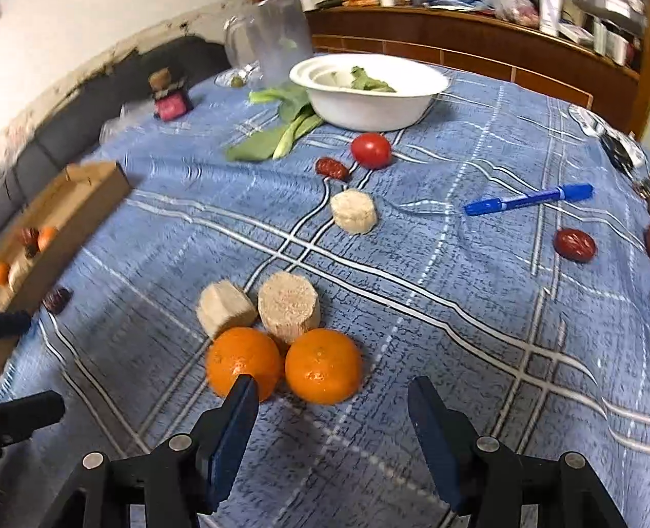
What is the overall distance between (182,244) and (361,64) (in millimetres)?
277

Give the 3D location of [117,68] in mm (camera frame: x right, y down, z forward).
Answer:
(-870, -859, 928)

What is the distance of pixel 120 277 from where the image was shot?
21.3 centimetres

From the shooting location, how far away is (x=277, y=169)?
24.8cm

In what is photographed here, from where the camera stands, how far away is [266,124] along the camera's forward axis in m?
0.335

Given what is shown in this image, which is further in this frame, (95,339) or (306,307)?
(95,339)

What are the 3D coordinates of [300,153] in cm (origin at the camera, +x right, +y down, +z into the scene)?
(-2.3, -10.2, 27.6)

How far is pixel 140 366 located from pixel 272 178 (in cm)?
17.0

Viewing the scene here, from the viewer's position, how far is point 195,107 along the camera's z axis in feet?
1.485

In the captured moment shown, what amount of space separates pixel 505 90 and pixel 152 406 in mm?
499

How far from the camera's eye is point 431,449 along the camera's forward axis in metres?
0.074

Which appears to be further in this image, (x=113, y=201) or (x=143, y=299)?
(x=113, y=201)

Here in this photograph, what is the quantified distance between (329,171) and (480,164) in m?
0.122

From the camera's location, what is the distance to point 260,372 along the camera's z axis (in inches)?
4.86

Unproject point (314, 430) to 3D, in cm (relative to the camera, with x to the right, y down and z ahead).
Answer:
(-0.5, 7.4, 12.6)

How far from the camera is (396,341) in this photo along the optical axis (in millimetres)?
147

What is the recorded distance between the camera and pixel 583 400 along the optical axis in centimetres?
10.0

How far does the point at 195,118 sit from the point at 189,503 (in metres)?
0.484

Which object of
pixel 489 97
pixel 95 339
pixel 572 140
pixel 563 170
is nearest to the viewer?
pixel 95 339

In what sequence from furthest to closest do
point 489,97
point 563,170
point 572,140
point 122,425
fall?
1. point 489,97
2. point 572,140
3. point 563,170
4. point 122,425

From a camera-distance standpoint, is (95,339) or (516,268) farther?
(95,339)

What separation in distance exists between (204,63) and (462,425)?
58.71 inches

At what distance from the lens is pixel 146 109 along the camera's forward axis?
795 mm
